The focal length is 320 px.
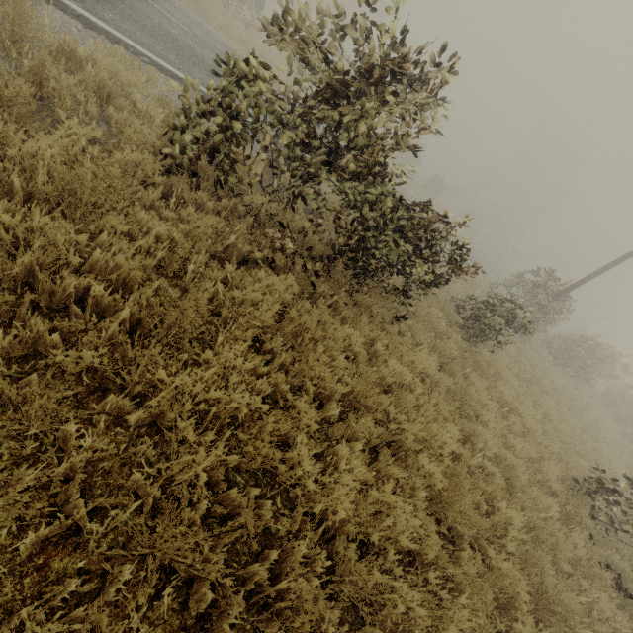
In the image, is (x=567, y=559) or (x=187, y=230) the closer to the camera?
(x=187, y=230)

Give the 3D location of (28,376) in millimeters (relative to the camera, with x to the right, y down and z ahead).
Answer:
(-1993, 414, 2188)

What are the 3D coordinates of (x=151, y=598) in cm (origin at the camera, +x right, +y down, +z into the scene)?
(-107, 184, 206)

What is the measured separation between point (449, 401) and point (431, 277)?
257 centimetres

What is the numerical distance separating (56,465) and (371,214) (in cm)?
418

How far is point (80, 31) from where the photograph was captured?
556cm

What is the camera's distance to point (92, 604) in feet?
6.09

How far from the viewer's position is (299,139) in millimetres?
4250

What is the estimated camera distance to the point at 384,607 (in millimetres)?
2959

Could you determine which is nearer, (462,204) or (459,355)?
(459,355)

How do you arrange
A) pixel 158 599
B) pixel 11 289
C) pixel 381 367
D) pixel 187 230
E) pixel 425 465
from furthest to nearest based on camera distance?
pixel 381 367
pixel 425 465
pixel 187 230
pixel 11 289
pixel 158 599

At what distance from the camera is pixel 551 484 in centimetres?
694

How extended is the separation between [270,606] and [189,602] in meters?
0.67

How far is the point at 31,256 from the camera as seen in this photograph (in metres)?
2.69

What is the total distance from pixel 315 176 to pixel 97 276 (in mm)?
2599

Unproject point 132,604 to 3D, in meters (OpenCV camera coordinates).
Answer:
(-1.12, 1.75, 1.92)

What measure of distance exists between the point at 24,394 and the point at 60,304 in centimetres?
94

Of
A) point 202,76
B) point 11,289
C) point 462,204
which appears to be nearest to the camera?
point 11,289

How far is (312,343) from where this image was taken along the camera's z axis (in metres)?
3.92

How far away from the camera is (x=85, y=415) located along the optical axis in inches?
93.8

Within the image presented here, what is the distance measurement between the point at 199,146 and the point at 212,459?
3865mm

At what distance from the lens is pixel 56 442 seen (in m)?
2.21

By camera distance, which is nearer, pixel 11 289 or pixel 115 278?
pixel 11 289
